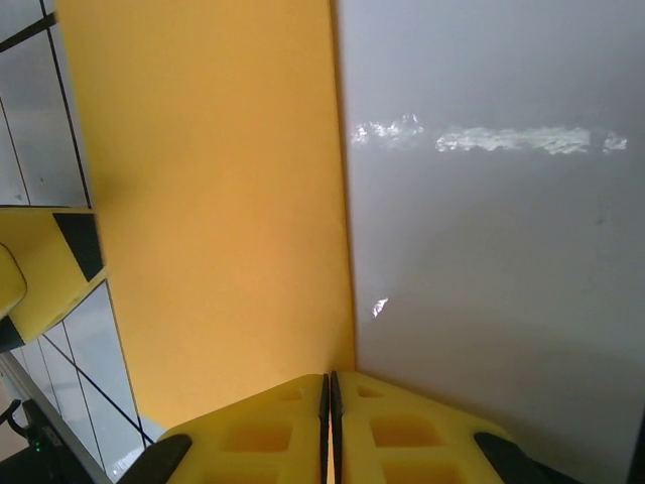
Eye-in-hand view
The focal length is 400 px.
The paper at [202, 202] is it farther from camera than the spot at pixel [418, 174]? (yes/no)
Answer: yes
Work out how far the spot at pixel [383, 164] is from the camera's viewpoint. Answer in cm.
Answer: 7
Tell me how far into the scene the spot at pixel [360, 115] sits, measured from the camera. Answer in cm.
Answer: 7
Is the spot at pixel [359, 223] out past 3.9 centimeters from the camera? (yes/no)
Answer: yes
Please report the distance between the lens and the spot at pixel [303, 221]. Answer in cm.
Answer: 9
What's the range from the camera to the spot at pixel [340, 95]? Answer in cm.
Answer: 7
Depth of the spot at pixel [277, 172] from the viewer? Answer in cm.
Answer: 9
